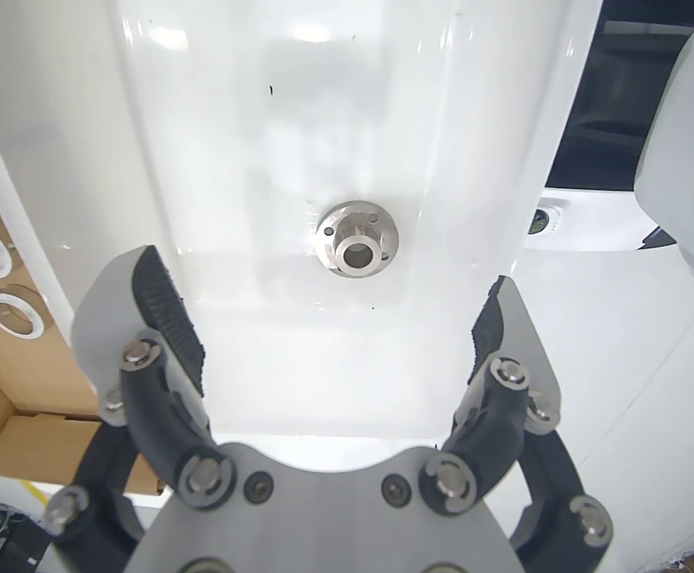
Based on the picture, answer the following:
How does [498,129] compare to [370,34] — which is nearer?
[370,34]

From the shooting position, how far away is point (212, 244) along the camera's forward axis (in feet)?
0.73

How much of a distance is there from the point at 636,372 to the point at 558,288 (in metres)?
0.72

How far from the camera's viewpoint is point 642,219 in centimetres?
61.1

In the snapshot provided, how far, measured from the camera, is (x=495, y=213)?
0.707 ft

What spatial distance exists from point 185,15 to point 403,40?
11.4cm

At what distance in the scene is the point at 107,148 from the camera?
0.18m

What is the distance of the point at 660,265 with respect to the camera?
3.591ft

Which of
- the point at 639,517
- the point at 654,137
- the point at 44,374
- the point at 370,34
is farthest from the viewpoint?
the point at 639,517

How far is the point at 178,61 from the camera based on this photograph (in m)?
0.16

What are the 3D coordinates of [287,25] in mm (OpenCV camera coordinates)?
(-30, -134, 152)

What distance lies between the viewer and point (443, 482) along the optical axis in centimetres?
6.1

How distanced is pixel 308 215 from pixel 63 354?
27.6 cm

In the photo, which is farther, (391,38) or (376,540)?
(391,38)

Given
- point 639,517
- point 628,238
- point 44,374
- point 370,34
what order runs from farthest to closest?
point 639,517, point 628,238, point 44,374, point 370,34

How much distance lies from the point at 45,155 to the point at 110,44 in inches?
2.85

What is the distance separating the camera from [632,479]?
6.694 ft

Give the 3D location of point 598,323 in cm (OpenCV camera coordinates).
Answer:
(94.7, 13.9, 124.7)

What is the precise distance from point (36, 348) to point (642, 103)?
86.3 cm

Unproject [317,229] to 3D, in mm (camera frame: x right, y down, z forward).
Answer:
(-20, -39, 220)

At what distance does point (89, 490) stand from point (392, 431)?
13.43 inches

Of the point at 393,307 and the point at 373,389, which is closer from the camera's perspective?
the point at 393,307

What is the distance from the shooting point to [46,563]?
114.11 inches
